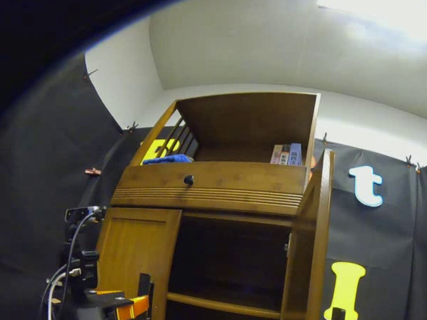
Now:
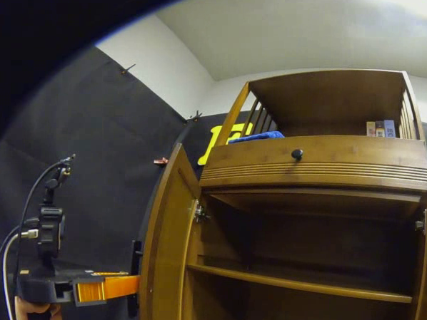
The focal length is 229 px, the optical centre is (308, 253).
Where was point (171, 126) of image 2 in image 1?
[108, 136]
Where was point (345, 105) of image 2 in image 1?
[260, 127]
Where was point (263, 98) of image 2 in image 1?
[187, 117]
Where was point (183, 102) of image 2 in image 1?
[125, 111]
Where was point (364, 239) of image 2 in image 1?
[260, 258]
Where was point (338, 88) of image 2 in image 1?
[254, 110]
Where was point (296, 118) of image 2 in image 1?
[216, 138]
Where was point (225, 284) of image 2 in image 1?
hidden
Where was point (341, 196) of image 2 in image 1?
[222, 219]
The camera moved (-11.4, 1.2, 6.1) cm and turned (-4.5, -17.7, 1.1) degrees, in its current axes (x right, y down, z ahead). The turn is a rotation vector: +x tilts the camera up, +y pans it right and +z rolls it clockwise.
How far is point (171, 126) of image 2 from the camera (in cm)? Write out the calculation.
In image 1: (108, 136)
Lens distortion: too large to triangulate
Depth by eye: about 100.5 cm
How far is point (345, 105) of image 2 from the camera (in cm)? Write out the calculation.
In image 1: (260, 127)
Lens distortion: too large to triangulate
Depth by eye: about 72.9 cm
